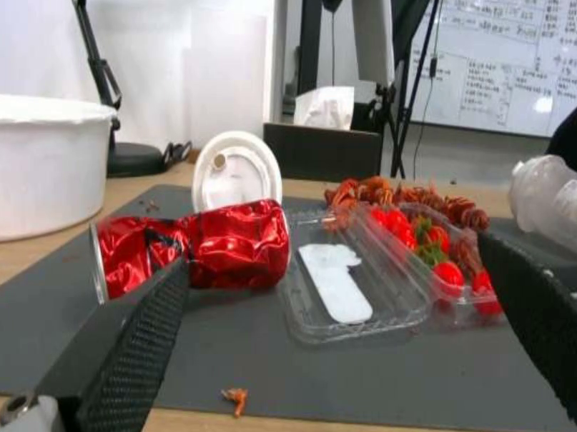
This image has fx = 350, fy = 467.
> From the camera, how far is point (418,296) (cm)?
26.2 cm.
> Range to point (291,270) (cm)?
31.2 cm.
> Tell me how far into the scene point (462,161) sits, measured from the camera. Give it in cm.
268.8 cm.
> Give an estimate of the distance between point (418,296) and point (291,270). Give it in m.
0.110 m.
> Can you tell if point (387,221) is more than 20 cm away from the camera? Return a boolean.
True
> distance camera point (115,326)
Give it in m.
0.080 m.
